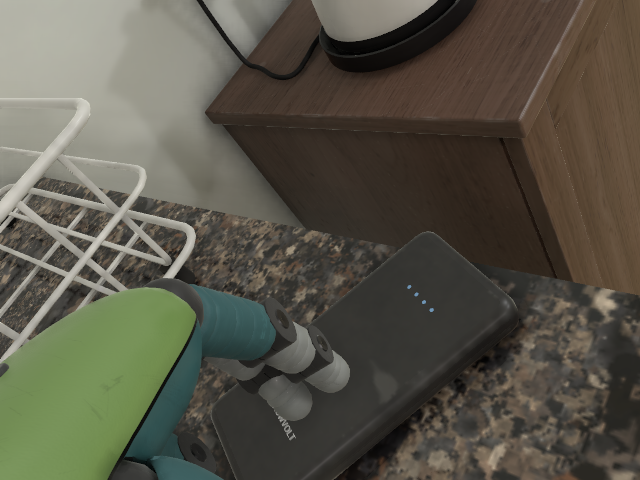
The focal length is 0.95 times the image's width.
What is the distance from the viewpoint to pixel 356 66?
0.641 m

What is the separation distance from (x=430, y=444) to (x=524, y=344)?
0.056 m

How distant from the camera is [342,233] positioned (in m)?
0.882

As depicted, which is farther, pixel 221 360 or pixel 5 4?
pixel 5 4

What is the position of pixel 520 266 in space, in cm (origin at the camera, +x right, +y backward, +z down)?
(22.9, -70.0, 3.0)

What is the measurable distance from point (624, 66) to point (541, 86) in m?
0.269

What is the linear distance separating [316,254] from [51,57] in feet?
1.435

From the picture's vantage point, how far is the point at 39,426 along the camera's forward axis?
0.285ft

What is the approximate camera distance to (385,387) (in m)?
0.253

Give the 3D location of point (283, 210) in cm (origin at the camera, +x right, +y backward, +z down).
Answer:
(-5.4, -90.3, -4.3)

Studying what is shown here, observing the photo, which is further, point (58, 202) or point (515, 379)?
point (58, 202)

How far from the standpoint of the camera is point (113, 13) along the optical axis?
0.668 metres

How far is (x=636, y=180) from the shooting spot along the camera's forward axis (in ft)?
2.656

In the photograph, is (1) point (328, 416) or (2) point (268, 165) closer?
(1) point (328, 416)

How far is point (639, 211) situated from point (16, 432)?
0.899 m

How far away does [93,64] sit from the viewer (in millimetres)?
660

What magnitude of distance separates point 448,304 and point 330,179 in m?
0.514

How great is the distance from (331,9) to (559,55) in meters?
0.224

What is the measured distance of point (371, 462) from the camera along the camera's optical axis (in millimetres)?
253

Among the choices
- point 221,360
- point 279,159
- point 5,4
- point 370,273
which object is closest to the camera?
point 221,360

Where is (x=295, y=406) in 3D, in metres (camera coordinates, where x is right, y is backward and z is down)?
(-0.008, -0.212, 0.058)

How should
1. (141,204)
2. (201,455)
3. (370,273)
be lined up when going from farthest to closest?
(141,204)
(370,273)
(201,455)

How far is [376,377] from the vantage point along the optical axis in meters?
0.258
